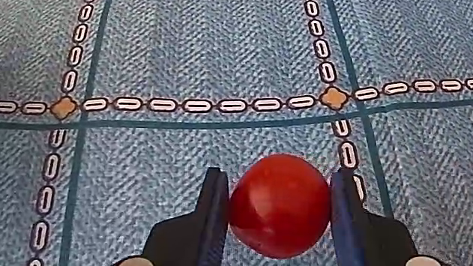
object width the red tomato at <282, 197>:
1.0 in
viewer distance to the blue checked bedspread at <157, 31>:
9.3 in
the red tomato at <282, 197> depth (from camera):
4.5 in
